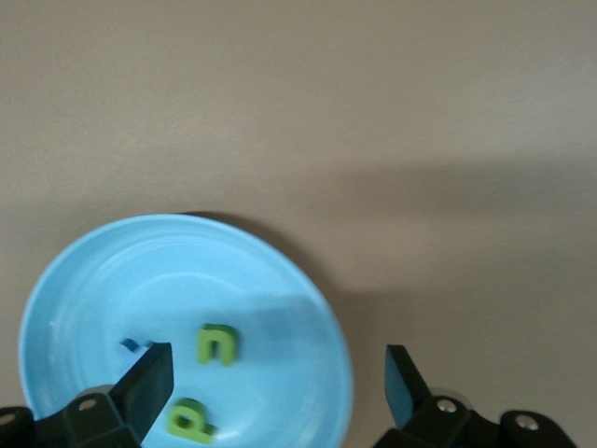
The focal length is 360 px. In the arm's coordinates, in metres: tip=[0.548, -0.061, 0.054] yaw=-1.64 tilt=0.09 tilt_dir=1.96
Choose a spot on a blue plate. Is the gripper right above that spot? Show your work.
Blue plate: at (84, 280)
Where the gripper would land: (292, 319)
Offset right in the picture ≈ -0.129 m
Offset up in the picture ≈ 0.023 m
Picture right, in the arm's axes = (cos(yaw), sin(yaw)) = (cos(-1.64), sin(-1.64)) = (-0.069, -0.998)
Picture up, in the arm's axes = (-sin(yaw), cos(yaw)) = (0.998, -0.069)
Move = offset right × picture right + offset up × picture up = -0.129 × (-0.069, -0.998) + 0.023 × (0.998, -0.069) = (0.032, 0.127) m
Target = tip + move = (0.548, -0.061) + (0.032, 0.127) = (0.580, 0.066) m
Length of the move = √(0.032² + 0.127²) = 0.131 m
Lined up (within 0.02 m)? 0.131 ≥ 0.02, so no
